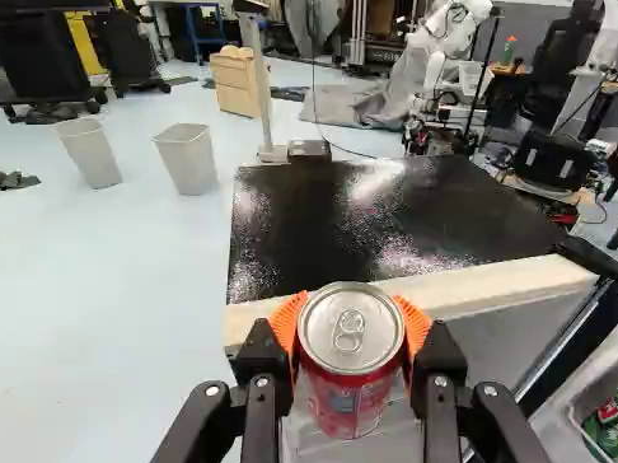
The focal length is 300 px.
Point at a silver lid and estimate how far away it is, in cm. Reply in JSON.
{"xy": [351, 323], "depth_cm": 15.9}
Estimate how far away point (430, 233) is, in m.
0.43
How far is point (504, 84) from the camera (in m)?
2.50
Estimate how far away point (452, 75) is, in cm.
242.2
